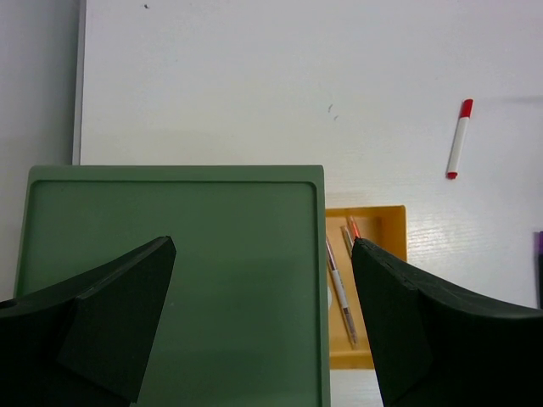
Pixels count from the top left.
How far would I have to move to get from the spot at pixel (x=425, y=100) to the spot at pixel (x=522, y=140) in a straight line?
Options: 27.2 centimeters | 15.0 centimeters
15.0 centimeters
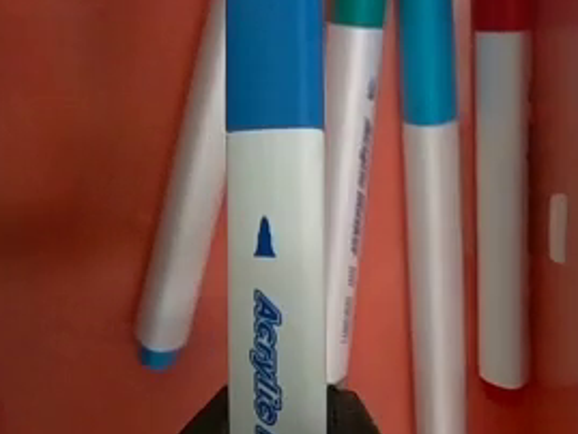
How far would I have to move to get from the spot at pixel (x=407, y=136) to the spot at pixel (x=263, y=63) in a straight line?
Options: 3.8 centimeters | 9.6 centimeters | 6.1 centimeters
9.6 centimeters
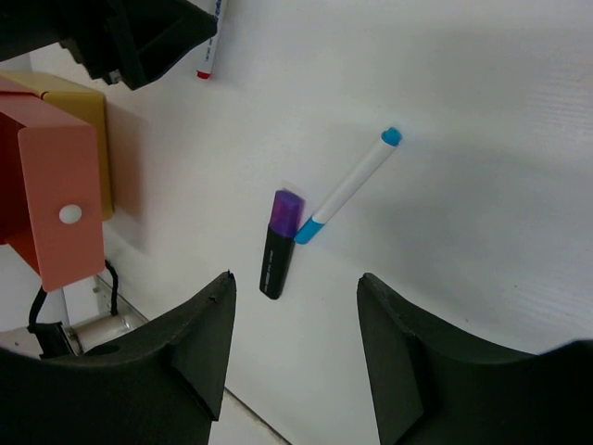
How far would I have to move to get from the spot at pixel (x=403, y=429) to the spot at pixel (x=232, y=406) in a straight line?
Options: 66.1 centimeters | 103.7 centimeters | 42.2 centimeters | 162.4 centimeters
42.2 centimeters
